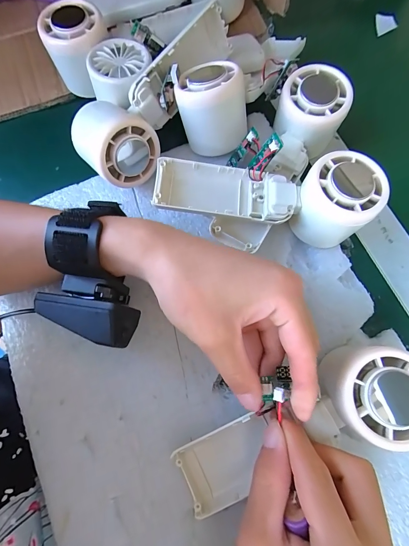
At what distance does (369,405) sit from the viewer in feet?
0.54

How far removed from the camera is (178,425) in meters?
0.21

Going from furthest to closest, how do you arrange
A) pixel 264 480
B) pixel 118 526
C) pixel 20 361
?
pixel 20 361 → pixel 118 526 → pixel 264 480

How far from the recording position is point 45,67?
0.30m

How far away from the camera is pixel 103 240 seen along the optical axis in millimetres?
171

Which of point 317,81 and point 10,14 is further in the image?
point 10,14

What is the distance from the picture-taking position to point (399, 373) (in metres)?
0.17

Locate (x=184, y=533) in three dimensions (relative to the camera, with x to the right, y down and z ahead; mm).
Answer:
(-13, 174, 193)

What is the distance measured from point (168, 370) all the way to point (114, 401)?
0.148 ft

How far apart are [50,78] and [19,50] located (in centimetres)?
6.1

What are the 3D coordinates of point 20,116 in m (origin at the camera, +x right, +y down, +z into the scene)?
(-0.189, -0.161, 0.297)

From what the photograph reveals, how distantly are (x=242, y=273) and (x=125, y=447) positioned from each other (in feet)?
0.51

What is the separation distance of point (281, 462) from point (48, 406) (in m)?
0.17

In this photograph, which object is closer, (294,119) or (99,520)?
(99,520)

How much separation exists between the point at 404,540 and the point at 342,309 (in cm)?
15.3

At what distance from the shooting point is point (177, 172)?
0.751 feet

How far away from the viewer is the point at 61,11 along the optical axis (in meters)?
0.25

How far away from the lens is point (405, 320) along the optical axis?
0.782 ft

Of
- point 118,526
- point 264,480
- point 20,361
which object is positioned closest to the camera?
point 264,480

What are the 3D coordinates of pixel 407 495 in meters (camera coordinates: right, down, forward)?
(0.138, 0.151, 0.196)

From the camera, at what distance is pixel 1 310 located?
0.24m

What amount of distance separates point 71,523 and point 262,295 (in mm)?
200

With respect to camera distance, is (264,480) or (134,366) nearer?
(264,480)
